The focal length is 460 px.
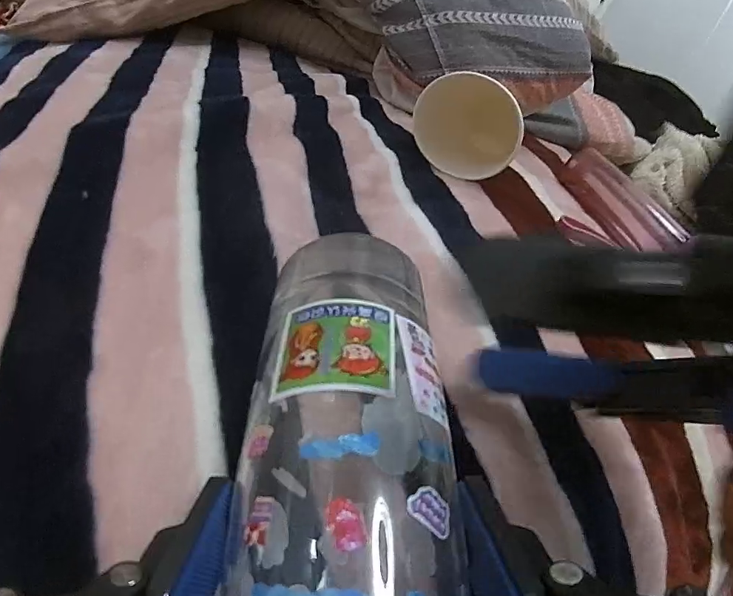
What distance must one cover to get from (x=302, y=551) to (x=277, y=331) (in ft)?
0.225

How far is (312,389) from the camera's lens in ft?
0.349

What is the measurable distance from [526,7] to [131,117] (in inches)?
16.00

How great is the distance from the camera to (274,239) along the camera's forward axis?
207mm

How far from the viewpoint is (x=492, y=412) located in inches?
7.29

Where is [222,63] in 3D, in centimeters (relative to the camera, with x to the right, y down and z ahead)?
(-13.6, -23.6, 39.0)

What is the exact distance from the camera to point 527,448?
7.01 inches

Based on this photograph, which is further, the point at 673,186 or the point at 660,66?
the point at 660,66

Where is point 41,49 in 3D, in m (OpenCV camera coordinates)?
(-0.301, -0.257, 0.304)

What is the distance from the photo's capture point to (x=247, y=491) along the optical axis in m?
0.093

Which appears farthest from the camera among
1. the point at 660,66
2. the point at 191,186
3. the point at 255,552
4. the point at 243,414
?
the point at 660,66

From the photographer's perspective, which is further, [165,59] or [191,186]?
[165,59]

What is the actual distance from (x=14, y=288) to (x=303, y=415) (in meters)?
0.124

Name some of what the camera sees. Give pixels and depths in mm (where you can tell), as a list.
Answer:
- pillow (481, 16): 392 mm
- clear sticker-covered cup (347, 497)
- paper cup (469, 125): 315 mm

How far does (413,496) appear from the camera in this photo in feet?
0.291

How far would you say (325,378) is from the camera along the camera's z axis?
0.108m

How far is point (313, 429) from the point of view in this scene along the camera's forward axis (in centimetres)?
9.7

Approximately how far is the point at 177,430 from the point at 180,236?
92mm
